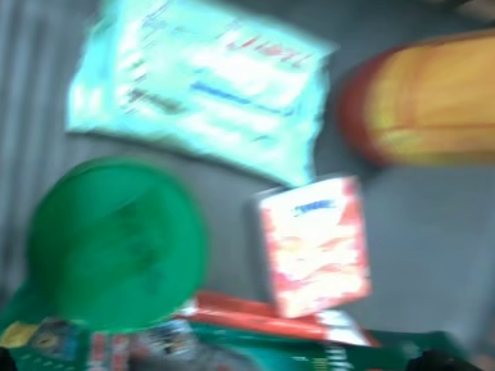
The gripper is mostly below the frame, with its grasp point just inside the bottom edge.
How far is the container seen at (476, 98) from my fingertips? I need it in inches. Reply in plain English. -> The gap is 5.1 inches.
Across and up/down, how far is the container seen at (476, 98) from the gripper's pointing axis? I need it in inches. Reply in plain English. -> Shift 3.6 inches to the right and 1.9 inches up.
